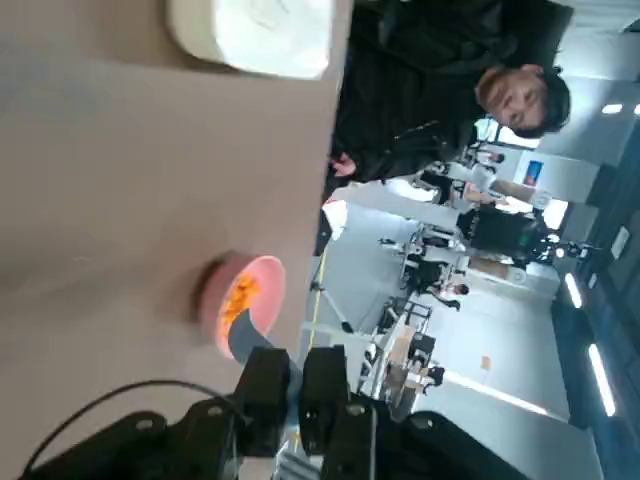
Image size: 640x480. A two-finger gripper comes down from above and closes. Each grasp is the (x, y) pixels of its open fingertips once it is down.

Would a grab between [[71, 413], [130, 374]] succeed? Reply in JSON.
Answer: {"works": false, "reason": "finger_hits_object"}

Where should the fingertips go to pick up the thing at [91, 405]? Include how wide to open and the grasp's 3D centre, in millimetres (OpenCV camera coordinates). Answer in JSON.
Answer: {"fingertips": [[96, 408], [105, 379]], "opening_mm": 30, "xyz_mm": [-214, 145, 370]}

